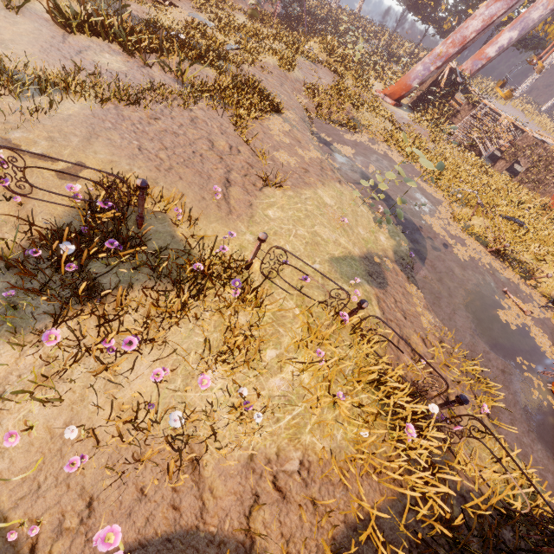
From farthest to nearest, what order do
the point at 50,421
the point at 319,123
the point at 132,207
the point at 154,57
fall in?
the point at 319,123
the point at 154,57
the point at 132,207
the point at 50,421

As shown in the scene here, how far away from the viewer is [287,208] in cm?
702

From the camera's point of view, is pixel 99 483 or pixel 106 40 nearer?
pixel 99 483

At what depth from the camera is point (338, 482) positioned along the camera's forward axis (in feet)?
10.1

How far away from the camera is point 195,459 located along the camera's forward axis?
2.78m

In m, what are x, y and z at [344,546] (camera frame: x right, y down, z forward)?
(0.69, 2.73, 2.80)

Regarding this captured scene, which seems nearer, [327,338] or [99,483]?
[99,483]

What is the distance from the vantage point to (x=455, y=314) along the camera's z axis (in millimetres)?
8102

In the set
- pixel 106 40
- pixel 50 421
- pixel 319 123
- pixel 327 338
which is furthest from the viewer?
pixel 319 123

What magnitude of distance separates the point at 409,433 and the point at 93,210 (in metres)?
5.65

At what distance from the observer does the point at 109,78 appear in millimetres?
7383

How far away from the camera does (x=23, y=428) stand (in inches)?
115

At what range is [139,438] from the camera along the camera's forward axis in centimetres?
311

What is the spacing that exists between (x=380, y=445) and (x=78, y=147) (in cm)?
724

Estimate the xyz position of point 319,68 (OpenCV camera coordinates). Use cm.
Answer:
(300, -1456, 1938)

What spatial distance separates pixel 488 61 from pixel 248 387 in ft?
115

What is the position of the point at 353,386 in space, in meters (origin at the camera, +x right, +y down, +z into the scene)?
(1.12, 1.60, 4.05)

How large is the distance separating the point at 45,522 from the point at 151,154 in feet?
20.6

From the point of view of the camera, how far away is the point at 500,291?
10.4m

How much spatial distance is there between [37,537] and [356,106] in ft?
66.4

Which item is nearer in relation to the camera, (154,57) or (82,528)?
(82,528)

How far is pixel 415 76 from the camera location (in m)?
21.7

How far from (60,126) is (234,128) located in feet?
14.8
